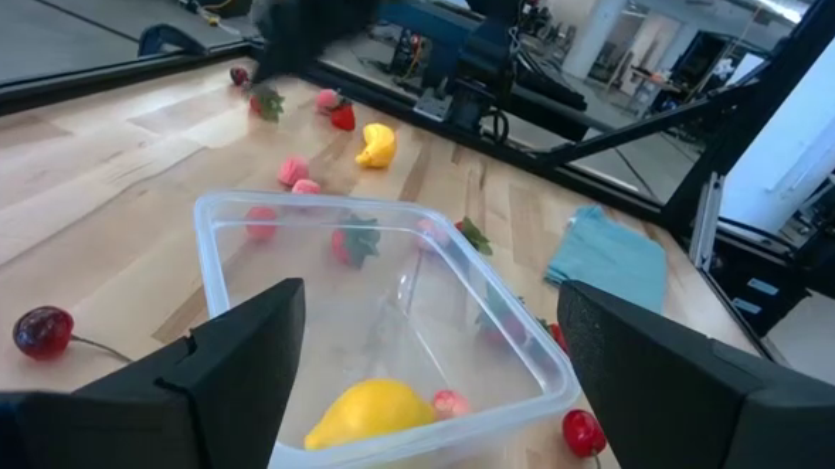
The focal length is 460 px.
Is 4 cm forward too far, in the sense that the gripper's fingertips would go past the yellow lemon-shaped fruit at (380, 407)? True or false? False
camera frame: the location of the yellow lemon-shaped fruit at (380, 407) relative to the small yellow banana at (377, 156), as left/right, up/down, forward/back distances? Answer in cm. A rough figure will do. 1 cm right, 16 cm down, 33 cm back
